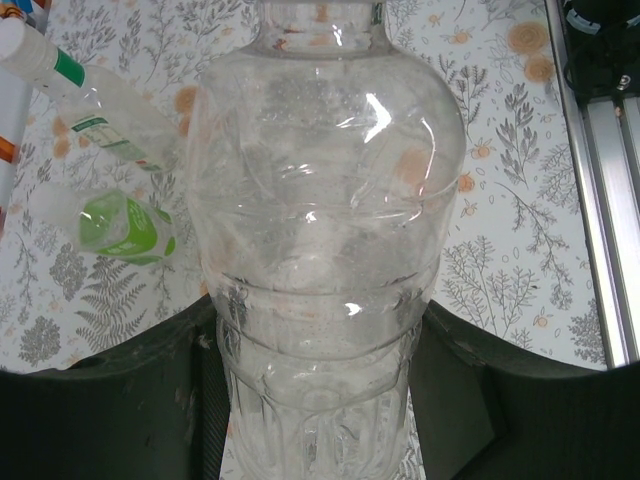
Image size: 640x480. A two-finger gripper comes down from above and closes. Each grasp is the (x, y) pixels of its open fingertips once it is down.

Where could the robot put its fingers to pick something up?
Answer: [[61, 241], [94, 184]]

